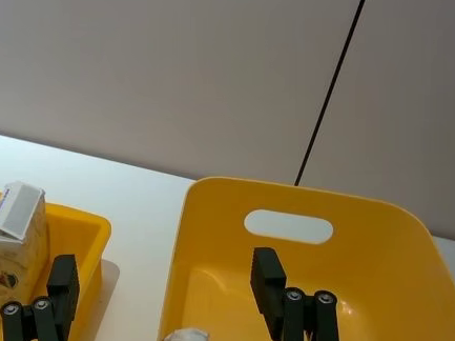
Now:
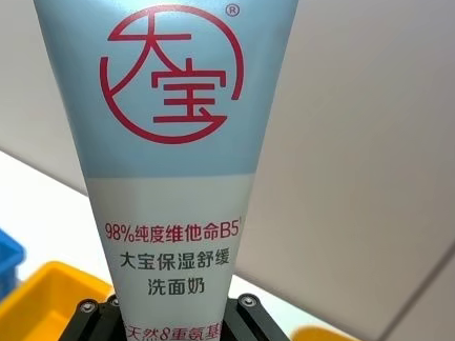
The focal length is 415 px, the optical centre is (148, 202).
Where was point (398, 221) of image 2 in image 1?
[277, 72]
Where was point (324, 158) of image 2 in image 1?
[195, 24]
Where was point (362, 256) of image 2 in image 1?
[254, 117]
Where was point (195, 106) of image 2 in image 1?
out of view
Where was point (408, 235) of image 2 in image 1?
[288, 83]
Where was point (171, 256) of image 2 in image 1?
out of view
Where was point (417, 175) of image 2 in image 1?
[282, 18]
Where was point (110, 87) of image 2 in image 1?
moved
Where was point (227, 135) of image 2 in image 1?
out of view
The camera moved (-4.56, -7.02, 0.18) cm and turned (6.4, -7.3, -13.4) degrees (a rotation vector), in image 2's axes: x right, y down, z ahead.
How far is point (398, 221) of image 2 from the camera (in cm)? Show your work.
Match in image 1: (277, 72)
Lens distortion: small
With the camera's turn undone = (277, 72) rotated by (-6.4, 7.3, 13.4) degrees = (356, 156)
Parallax in y = 156 - 221 = -65 px
Pixels from centre = 156 - 202 = -46 px
Depth = (focal length * move down - pixels from centre * move ahead) / parallax = (415 * (-7.02) - (-46) * 0.18) / (-65) = (-2913.3 - (-8.28)) / (-65) = -2905.02 / (-65) = 44.7 cm
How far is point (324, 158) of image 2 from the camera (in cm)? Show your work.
Match in image 1: (195, 24)
Lens distortion: small
With the camera's turn undone = (195, 24) rotated by (-6.4, 7.3, 13.4) degrees = (281, 93)
Parallax in y = 93 - 158 = -65 px
Pixels from centre = 93 - 202 = -109 px
Depth = (focal length * move down - pixels from centre * move ahead) / parallax = (415 * (-7.02) - (-109) * 0.18) / (-65) = (-2913.3 - (-19.62)) / (-65) = -2893.68 / (-65) = 44.5 cm
